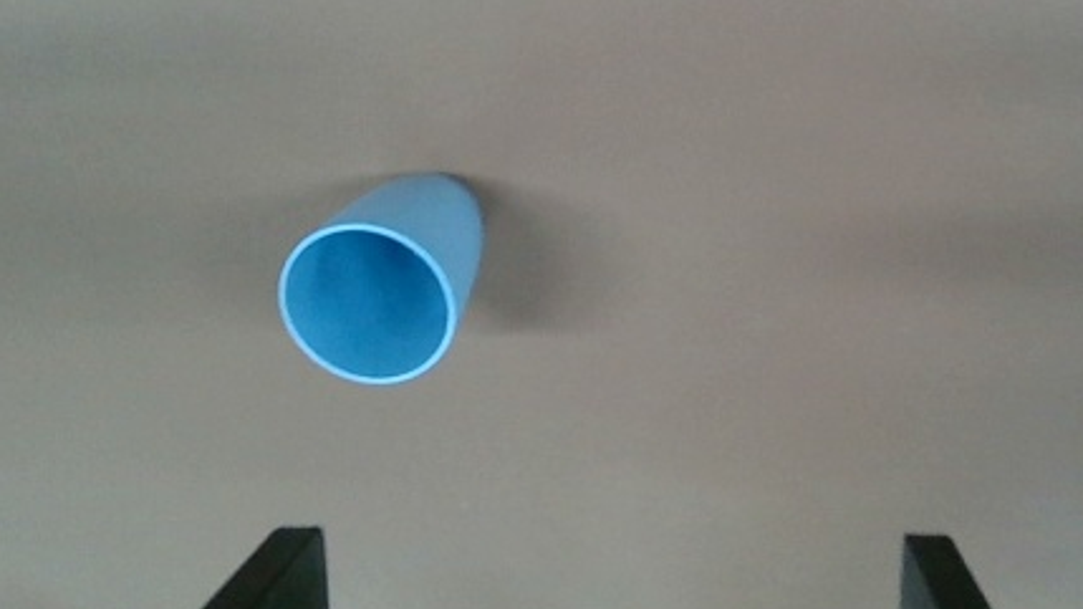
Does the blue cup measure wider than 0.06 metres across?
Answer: yes
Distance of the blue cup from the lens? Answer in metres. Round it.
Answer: 0.49
